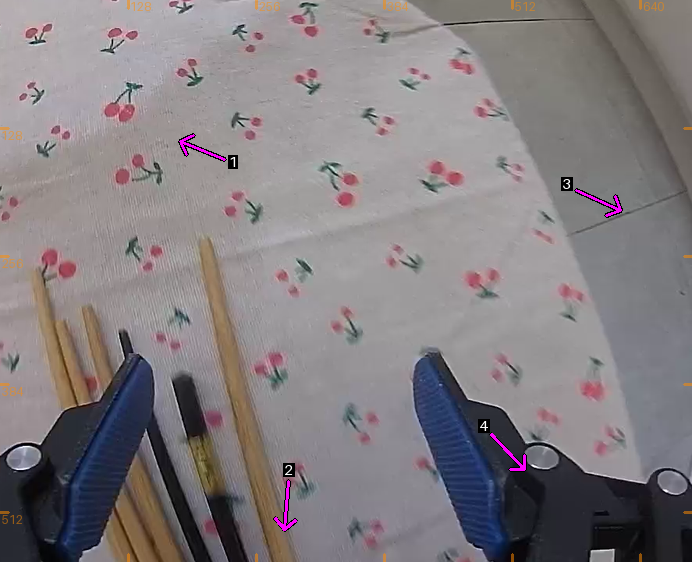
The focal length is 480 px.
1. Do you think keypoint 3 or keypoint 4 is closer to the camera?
keypoint 4
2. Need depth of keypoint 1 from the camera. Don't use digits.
sixteen centimetres
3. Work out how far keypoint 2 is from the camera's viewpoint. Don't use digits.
fifteen centimetres
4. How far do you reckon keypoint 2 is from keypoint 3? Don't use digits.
fifty-six centimetres
